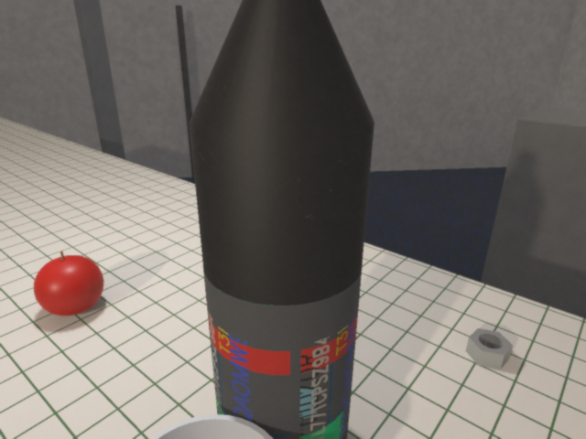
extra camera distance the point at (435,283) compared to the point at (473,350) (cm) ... 12
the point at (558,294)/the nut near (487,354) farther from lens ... point at (558,294)
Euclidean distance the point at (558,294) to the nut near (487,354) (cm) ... 129
